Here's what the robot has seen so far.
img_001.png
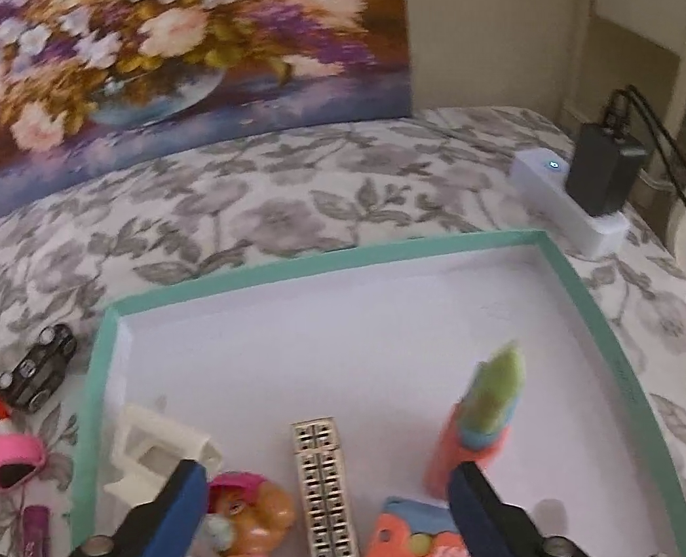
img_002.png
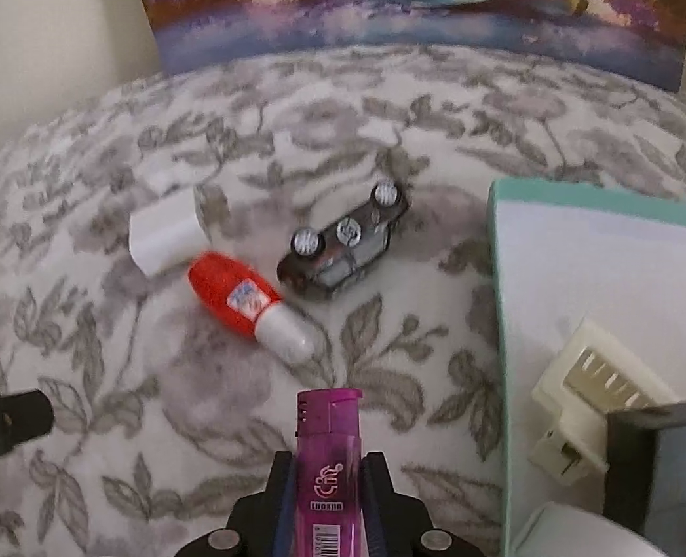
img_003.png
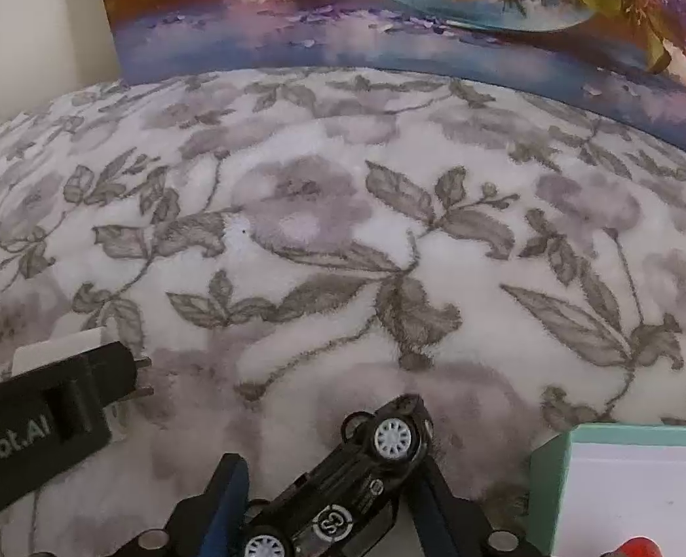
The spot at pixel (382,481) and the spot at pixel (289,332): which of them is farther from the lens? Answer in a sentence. I'd go with the spot at pixel (289,332).
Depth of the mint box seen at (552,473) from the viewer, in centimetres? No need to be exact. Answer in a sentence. Its depth is about 9 cm.
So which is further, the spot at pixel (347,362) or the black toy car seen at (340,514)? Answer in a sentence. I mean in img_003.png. The spot at pixel (347,362), it's more distant.
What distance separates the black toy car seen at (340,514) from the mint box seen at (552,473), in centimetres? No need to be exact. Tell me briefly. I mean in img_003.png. roughly 6 cm
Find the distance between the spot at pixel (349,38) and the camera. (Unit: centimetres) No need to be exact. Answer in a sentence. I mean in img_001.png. It's roughly 38 cm from the lens.
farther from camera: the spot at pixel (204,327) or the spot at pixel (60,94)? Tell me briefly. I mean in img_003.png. The spot at pixel (60,94), I'd say.
